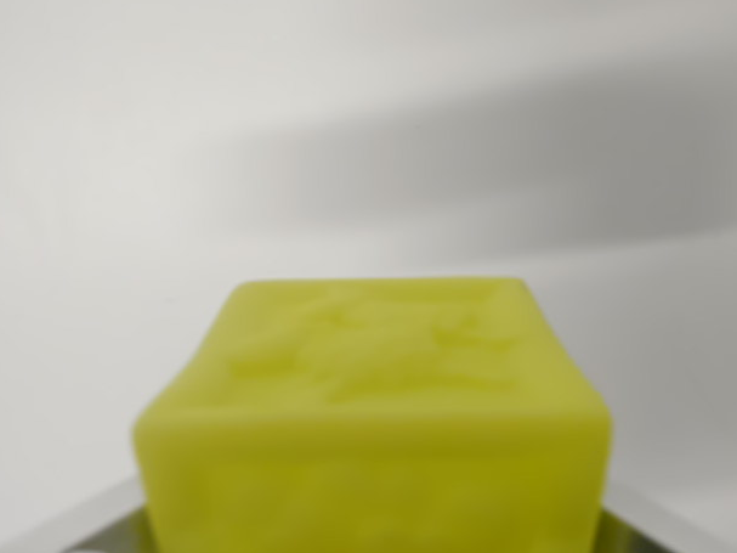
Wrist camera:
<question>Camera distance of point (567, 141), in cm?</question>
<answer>25.6 centimeters</answer>
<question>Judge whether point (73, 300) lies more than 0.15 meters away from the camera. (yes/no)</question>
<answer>yes</answer>
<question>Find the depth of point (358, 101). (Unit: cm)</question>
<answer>25.6 centimeters</answer>
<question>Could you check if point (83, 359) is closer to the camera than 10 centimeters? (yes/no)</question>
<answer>no</answer>
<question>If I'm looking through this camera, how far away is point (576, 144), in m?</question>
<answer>0.256 meters</answer>
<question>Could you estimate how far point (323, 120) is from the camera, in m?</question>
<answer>0.258 meters</answer>
